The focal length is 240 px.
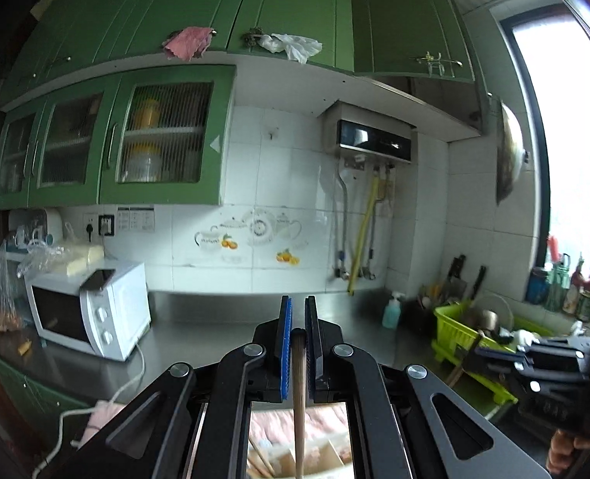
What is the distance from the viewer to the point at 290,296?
1006mm

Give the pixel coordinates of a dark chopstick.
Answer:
[298, 410]

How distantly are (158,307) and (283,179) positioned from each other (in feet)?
2.456

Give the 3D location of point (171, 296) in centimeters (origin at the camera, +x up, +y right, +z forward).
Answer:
(-23.2, -51.1, 86.9)

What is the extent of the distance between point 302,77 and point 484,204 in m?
0.882

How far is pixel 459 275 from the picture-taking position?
2.991 feet

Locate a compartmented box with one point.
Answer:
(317,461)

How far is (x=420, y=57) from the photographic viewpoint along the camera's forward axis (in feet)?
1.404

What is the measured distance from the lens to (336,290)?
106.9 cm

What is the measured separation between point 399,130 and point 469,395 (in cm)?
99.0

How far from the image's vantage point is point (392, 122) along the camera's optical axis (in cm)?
82.4

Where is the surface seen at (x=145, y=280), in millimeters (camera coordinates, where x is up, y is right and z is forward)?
(-154, -571, 771)

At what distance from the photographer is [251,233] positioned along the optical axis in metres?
0.941

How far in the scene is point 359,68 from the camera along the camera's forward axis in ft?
1.732

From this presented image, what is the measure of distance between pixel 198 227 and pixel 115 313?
46.8 centimetres

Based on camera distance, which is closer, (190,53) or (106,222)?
(190,53)

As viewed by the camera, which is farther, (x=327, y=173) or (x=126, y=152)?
(x=327, y=173)

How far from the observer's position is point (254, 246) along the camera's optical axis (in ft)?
3.120

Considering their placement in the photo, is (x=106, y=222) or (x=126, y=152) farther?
(x=106, y=222)
